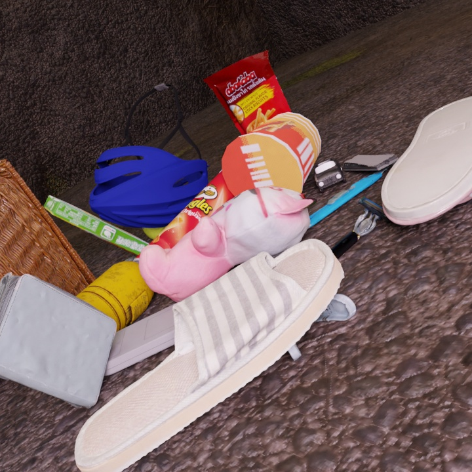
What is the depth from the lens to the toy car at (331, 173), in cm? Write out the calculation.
Opposite edges: (315, 181), (341, 168)
Real size across the line of sight ~ 4.2 cm
Apparent size = sqrt((341 - 315)**2 + (181 - 168)**2) = 29 px
Focal length ~ 600 px
Distance from the camera = focal length * real size / apparent size = 600 * 4.2 / 29 = 86.9 cm
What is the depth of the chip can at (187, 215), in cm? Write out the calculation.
Opposite edges: (222, 172), (150, 244)
Real size across the line of sight ~ 14.9 cm
Apparent size = sqrt((222 - 150)**2 + (244 - 172)**2) = 102 px
Distance from the camera = focal length * real size / apparent size = 600 * 14.9 / 102 = 87.6 cm
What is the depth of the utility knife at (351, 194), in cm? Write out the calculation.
Opposite edges: (310, 223), (384, 170)
Real size across the line of sight ~ 11.9 cm
Apparent size = sqrt((384 - 310)**2 + (223 - 170)**2) = 91 px
Distance from the camera = focal length * real size / apparent size = 600 * 11.9 / 91 = 78.5 cm
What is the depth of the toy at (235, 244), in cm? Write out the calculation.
Opposite edges: (145, 283), (313, 200)
Real size across the line of sight ~ 21.9 cm
Apparent size = sqrt((313 - 145)**2 + (283 - 200)**2) = 187 px
Distance from the camera = focal length * real size / apparent size = 600 * 21.9 / 187 = 70.3 cm
